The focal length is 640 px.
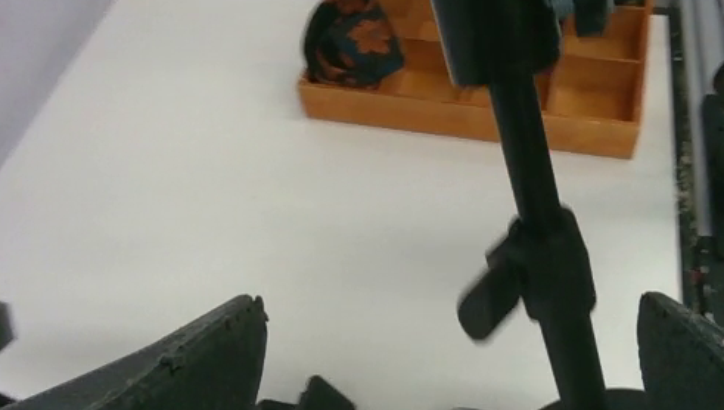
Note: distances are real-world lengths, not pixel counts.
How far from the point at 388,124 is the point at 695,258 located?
33.0cm

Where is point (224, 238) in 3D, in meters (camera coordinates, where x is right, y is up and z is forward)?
(-0.128, -0.032, 0.633)

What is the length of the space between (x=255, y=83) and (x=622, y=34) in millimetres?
416

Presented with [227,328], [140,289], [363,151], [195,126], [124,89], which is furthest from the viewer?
[124,89]

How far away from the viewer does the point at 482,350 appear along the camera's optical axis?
1.695 ft

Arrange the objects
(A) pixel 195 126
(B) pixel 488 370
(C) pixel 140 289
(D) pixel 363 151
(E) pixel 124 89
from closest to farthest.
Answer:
(B) pixel 488 370 → (C) pixel 140 289 → (D) pixel 363 151 → (A) pixel 195 126 → (E) pixel 124 89

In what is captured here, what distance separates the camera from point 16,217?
695mm

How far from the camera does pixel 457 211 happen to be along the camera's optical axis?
1.979 feet

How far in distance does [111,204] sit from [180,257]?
109mm

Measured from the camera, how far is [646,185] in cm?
58.2

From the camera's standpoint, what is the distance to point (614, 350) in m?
0.495

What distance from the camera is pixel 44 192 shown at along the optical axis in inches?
27.89

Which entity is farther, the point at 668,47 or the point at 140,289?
the point at 668,47

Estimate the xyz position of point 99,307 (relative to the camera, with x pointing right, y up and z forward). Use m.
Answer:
(-0.234, -0.093, 0.612)

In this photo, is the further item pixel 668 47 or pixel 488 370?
pixel 668 47

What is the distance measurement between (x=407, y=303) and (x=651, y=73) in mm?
375

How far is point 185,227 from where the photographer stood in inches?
25.52

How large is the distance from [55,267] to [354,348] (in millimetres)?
308

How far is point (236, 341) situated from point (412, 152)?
535 millimetres

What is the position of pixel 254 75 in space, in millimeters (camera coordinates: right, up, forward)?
(-119, 147, 761)

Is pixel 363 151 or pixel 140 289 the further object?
pixel 363 151

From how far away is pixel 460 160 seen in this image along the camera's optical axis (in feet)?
2.094

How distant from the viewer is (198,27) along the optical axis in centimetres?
83.1
